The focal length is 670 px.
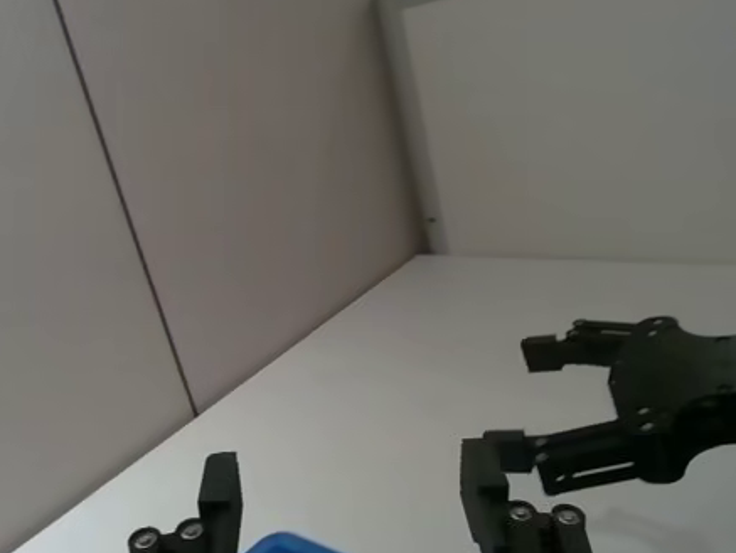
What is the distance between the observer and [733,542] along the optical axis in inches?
15.63

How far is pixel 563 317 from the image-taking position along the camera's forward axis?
2.226ft

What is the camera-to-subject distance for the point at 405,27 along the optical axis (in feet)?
2.555

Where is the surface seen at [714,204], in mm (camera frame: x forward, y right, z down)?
(698, 351, -73)

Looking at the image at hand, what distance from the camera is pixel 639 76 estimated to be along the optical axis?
678 millimetres

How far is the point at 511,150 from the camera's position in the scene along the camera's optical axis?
78.1 cm

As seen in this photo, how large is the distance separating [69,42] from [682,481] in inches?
21.49

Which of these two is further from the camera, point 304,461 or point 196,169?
point 196,169

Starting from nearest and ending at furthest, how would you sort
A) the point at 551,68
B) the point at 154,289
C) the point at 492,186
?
the point at 154,289 < the point at 551,68 < the point at 492,186

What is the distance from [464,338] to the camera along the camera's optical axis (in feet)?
2.240

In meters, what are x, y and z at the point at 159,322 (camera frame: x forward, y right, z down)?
(0.591, -0.189, 0.042)

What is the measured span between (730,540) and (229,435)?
1.240 feet

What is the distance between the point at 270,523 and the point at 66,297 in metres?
0.236

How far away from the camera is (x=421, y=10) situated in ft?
2.487

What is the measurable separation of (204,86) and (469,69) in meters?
0.314

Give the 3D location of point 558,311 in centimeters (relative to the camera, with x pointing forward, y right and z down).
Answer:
(69.1, 19.1, 3.4)

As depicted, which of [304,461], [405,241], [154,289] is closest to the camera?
[304,461]

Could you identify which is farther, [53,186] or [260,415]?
[260,415]

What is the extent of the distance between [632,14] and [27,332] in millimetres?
620

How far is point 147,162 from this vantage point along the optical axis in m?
0.571

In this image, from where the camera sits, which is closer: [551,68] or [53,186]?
[53,186]

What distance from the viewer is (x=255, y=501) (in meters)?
0.499

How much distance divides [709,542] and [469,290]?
40.9 cm
